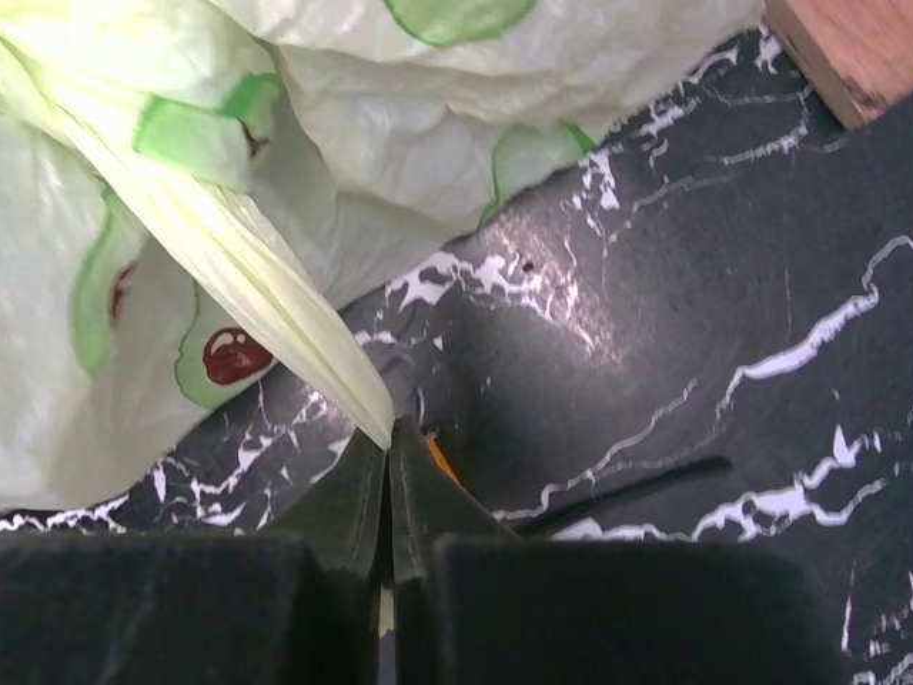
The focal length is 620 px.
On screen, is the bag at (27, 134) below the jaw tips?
No.
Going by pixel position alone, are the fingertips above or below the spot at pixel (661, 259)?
Below.
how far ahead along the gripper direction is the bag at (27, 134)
1.9 cm.
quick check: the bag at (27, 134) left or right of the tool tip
Left.
